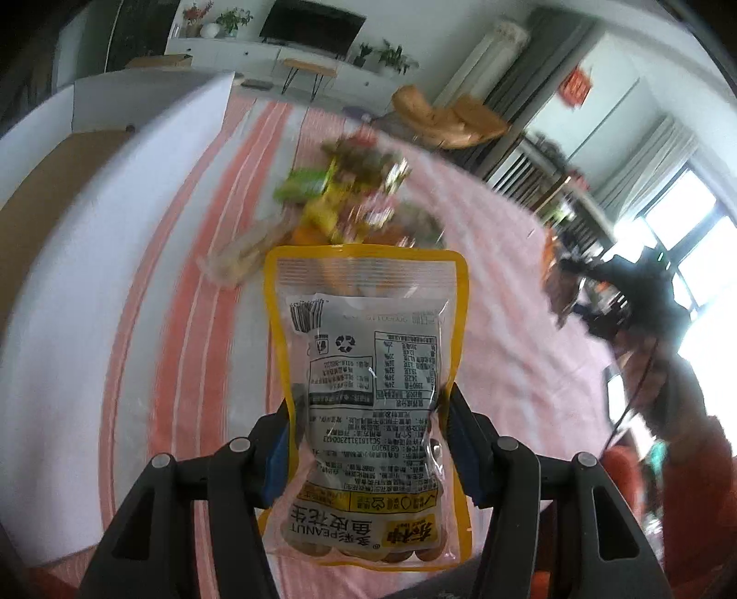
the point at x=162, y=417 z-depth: 5 in.
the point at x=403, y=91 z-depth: 63 in.
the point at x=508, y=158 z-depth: 82 in.
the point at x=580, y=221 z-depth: 87 in.
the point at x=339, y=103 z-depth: 82 in.
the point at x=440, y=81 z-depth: 83 in.
